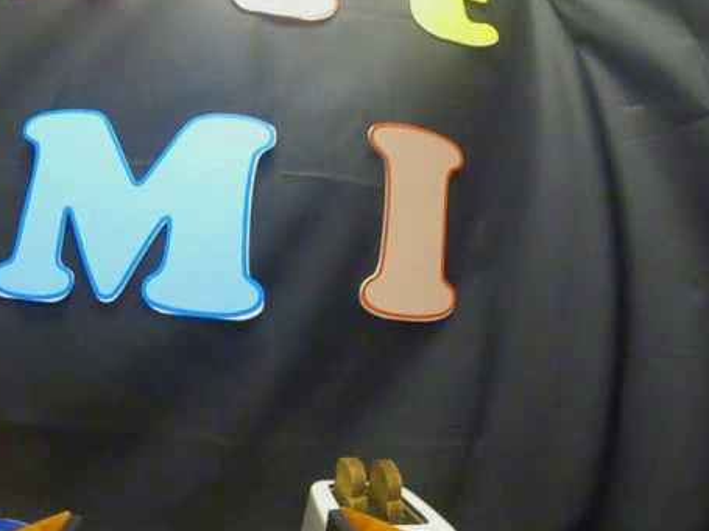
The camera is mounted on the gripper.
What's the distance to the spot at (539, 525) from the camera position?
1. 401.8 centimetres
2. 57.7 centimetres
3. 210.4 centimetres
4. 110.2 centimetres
2.
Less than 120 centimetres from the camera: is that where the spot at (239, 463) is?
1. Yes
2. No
1.
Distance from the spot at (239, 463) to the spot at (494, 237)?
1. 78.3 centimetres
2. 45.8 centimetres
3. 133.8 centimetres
2.
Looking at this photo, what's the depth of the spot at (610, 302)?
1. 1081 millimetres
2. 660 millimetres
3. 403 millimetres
2.
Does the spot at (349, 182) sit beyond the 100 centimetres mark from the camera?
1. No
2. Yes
1.
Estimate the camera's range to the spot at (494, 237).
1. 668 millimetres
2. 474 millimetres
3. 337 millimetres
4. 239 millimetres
1.
